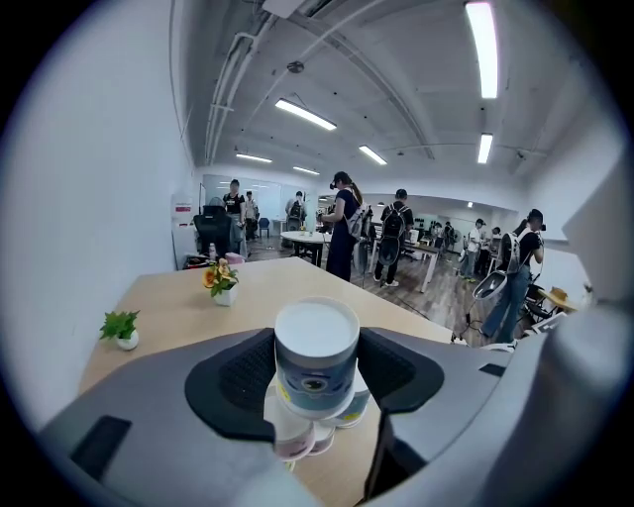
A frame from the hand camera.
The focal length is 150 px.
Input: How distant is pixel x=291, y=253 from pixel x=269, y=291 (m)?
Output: 3.276 m
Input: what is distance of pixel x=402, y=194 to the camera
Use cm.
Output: 225.9 cm
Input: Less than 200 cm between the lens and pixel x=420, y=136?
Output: no
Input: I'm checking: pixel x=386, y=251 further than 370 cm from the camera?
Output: no
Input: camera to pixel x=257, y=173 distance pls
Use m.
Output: 4.879 m
